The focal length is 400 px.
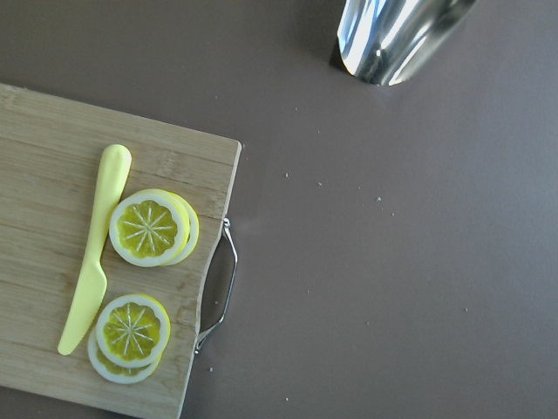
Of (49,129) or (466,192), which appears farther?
(466,192)

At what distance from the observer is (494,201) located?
347 millimetres

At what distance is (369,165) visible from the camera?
34.3 centimetres

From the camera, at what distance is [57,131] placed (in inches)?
12.58

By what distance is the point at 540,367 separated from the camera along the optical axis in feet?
1.160

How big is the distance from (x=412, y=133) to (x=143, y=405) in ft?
1.050

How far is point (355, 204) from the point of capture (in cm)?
34.4

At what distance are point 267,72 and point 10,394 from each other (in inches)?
13.79

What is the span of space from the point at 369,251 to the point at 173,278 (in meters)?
0.165

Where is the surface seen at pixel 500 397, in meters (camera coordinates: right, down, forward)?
(0.194, 0.167, 0.354)

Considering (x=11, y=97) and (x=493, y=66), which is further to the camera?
(x=493, y=66)

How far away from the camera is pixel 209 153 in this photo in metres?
0.324

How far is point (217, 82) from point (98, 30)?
10.7 cm

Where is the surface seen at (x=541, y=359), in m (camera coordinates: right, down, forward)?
(0.231, 0.133, 0.353)

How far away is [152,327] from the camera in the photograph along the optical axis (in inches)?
12.63

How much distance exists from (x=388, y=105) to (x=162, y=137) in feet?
0.620

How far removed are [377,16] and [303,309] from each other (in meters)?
0.246

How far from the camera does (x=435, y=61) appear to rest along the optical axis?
1.118ft

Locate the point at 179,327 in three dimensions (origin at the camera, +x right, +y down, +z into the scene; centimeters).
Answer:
(-8.2, 9.7, 32.9)

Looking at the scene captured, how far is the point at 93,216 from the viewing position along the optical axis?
315 millimetres
